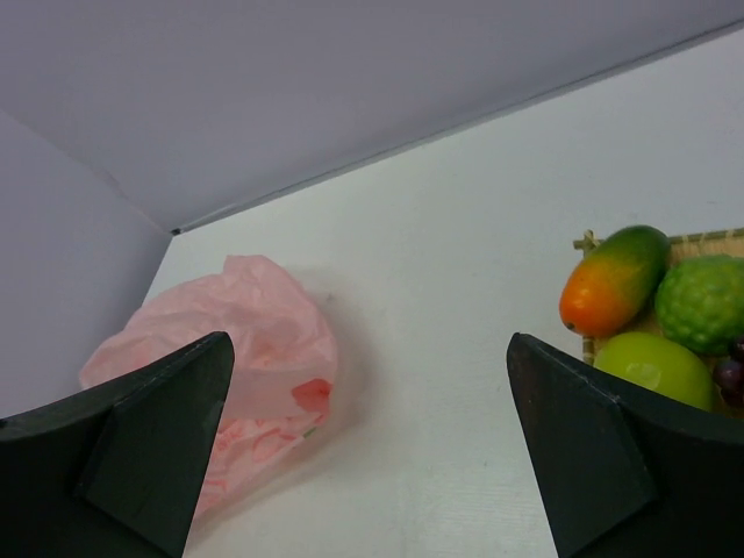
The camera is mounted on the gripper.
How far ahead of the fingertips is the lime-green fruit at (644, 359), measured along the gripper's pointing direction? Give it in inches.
3.0 in
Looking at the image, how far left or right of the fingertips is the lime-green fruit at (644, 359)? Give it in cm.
right: 18.5 cm
